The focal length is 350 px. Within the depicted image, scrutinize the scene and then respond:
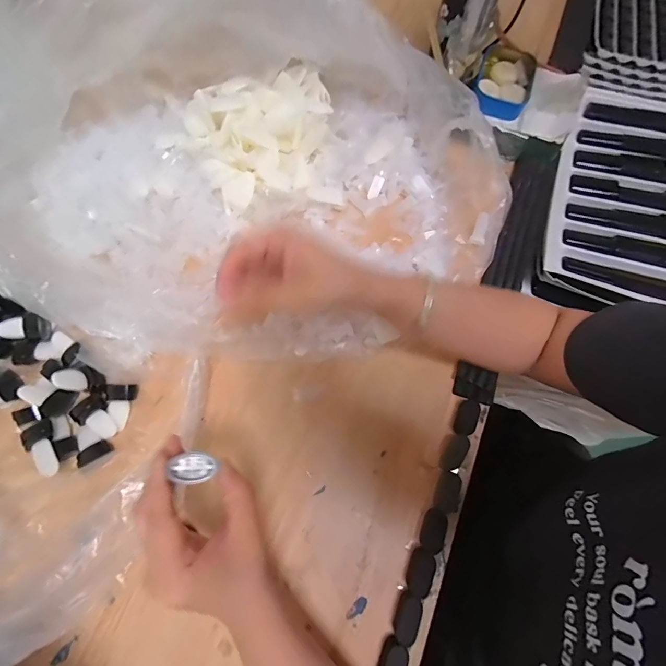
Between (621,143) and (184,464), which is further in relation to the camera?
(621,143)

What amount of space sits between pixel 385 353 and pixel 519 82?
401mm

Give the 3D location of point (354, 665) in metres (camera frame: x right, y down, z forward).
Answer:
(0.019, 0.298, 0.312)

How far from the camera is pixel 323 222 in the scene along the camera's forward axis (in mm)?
439

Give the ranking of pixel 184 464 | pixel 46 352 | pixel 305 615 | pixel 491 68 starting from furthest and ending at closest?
pixel 491 68 > pixel 46 352 > pixel 305 615 > pixel 184 464

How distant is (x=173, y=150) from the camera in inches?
17.09

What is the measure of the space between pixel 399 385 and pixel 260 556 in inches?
8.25

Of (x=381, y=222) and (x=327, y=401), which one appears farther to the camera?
(x=381, y=222)

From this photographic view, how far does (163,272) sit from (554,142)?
1.687 ft

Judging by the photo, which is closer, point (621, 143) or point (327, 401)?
point (327, 401)

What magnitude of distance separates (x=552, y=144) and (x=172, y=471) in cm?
55.7

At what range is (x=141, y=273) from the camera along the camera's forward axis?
40.6cm

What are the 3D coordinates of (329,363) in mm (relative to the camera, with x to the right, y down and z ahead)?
(-4, 34, 384)

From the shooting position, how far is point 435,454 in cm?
36.2

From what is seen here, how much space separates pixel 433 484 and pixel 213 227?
38.6 centimetres

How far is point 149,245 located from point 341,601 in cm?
43.5

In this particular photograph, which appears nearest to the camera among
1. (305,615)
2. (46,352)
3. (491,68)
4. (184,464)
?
(184,464)

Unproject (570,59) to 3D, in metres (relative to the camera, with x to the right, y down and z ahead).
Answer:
(0.581, -0.668, 0.850)

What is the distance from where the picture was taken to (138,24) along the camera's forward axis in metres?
0.406

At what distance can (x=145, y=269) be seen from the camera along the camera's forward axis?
410mm

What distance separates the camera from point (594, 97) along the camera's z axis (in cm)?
52.5

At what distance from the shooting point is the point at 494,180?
15.78 inches

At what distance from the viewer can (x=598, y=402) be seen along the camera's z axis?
0.294m
